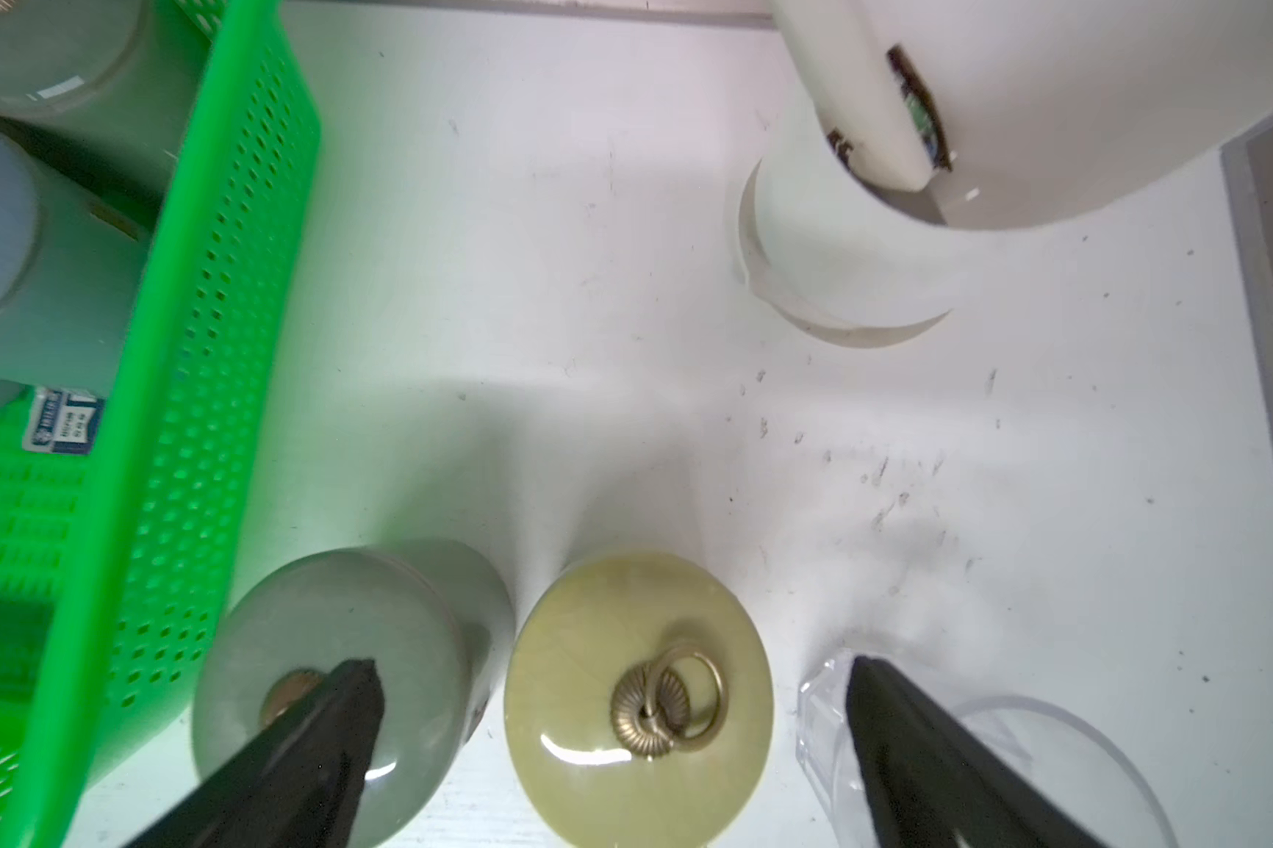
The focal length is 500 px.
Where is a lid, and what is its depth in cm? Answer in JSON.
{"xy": [633, 607], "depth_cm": 14.2}
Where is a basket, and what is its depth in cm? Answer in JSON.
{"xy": [31, 583], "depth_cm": 22.8}
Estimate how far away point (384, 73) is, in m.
0.284
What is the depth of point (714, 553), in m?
0.234
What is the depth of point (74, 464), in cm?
23.8
